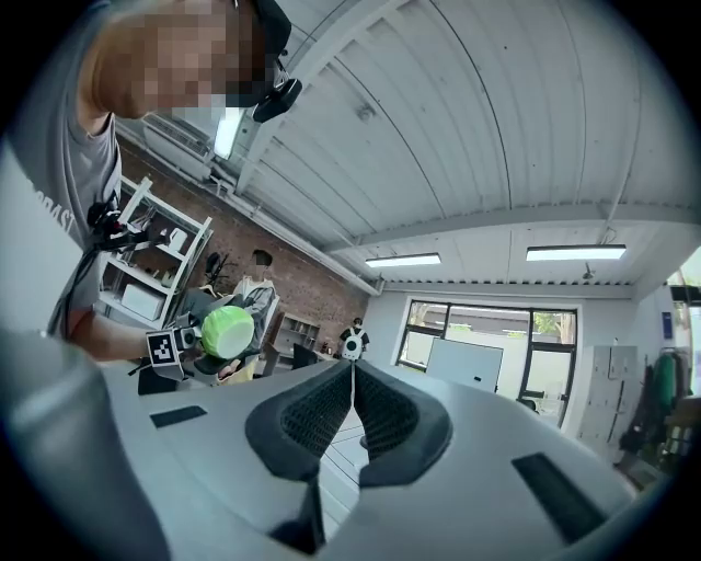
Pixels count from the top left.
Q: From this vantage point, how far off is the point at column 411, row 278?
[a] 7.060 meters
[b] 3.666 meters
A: b
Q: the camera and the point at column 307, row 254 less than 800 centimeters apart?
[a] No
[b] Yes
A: b
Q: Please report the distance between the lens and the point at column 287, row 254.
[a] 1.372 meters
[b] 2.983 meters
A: b
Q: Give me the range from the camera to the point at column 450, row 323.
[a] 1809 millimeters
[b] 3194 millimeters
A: b
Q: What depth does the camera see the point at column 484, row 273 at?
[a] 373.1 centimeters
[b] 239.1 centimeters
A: b
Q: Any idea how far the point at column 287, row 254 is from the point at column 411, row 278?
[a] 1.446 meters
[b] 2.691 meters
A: b
